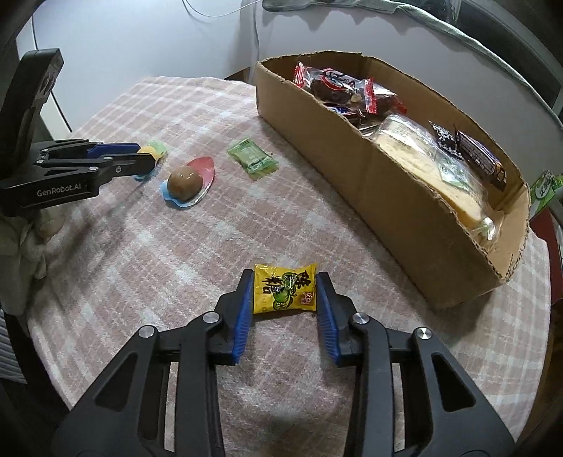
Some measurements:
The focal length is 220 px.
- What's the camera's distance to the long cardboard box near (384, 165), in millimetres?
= 100
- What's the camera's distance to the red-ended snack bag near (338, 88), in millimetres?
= 168
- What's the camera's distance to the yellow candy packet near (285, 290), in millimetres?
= 115
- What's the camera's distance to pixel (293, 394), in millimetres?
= 89
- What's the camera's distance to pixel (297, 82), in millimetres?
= 180
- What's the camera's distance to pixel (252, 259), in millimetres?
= 133
